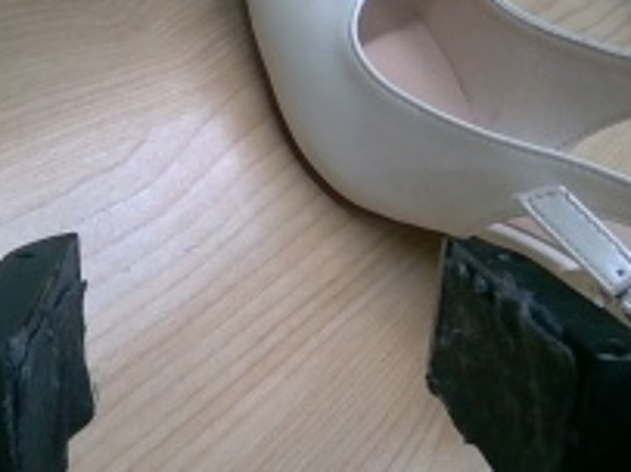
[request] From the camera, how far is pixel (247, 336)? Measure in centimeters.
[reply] 18.7 cm
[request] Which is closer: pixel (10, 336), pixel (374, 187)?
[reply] Pixel (10, 336)
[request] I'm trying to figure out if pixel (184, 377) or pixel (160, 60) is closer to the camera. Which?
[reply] Pixel (184, 377)
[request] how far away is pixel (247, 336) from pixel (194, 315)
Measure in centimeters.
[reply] 1.6 cm
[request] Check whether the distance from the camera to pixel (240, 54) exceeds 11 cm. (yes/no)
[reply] Yes
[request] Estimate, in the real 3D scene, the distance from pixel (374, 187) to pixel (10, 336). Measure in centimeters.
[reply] 14.6 cm
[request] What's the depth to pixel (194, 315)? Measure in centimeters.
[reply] 18.1 cm
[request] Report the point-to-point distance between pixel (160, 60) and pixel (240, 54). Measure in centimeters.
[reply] 3.0 cm
